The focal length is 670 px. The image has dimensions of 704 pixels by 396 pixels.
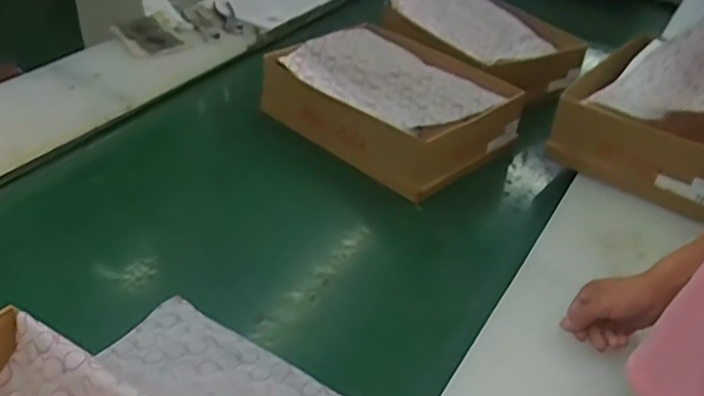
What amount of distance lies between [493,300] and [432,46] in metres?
0.687

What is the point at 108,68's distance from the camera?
56.36 inches

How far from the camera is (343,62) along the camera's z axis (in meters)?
1.435

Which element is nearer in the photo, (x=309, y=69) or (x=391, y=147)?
(x=391, y=147)

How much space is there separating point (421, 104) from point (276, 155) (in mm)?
305

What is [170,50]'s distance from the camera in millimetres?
1568

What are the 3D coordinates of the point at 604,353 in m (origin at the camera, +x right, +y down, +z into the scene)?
(0.322, 0.197, 0.849)

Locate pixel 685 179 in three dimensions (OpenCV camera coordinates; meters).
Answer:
(0.544, -0.030, 1.090)

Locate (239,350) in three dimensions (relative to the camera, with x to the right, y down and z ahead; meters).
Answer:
(-0.153, 0.207, 0.905)

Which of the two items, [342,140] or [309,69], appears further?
[309,69]

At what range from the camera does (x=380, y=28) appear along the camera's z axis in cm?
155.1

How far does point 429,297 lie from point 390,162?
1.015 ft

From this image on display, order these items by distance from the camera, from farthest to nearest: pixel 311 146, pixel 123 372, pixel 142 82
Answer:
pixel 142 82 → pixel 311 146 → pixel 123 372

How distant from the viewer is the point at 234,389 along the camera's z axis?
0.816 meters

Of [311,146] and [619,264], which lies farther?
[311,146]

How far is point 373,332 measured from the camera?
97.6cm

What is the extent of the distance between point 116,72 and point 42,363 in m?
0.846

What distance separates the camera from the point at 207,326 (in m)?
0.938

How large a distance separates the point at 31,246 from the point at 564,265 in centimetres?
82.8

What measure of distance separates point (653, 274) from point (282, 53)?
2.986 ft

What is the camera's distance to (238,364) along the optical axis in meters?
0.884

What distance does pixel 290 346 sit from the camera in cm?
95.0

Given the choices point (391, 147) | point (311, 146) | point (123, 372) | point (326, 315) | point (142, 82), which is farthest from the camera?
point (142, 82)
